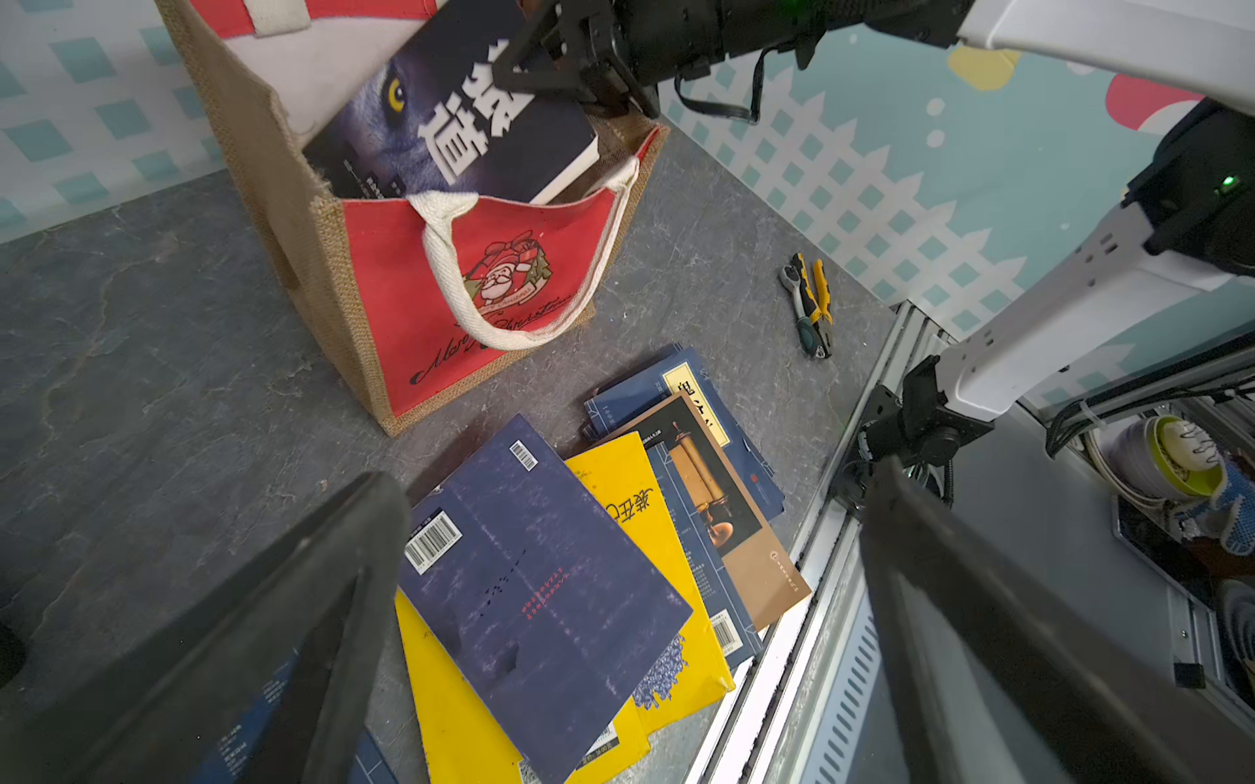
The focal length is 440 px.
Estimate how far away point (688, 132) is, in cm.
74.7
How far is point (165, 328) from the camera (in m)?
0.377
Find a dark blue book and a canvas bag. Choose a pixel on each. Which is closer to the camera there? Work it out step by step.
Dark blue book: at (551, 611), depth: about 31.9 cm
Canvas bag: at (381, 268), depth: about 23.3 cm
Comparison: 23.3 < 31.9
Answer: canvas bag
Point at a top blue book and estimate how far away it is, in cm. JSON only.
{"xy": [677, 374], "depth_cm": 48.9}
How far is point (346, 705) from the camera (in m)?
0.076
